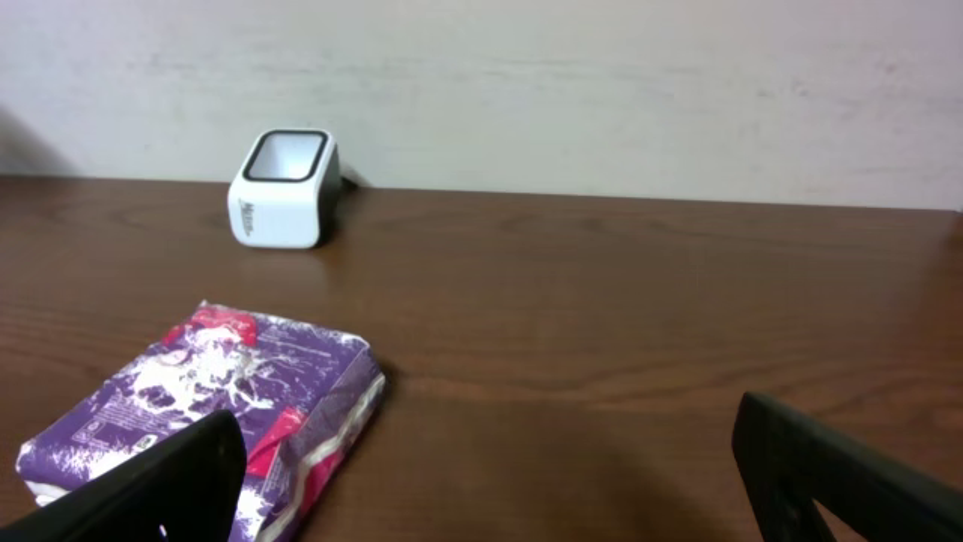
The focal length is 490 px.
**Along the direction of approach, how far does the white barcode scanner lie ahead of the tips? Use a full sentence.**
In the pointing direction, the distance still to close between the jaws and the white barcode scanner is 0.378 metres.

**Could you work out how far sideways the hand needs to shift to line up with the white barcode scanner? Use a full sentence.**
The left/right displacement of the white barcode scanner relative to the tool tip is 0.183 metres to the left.

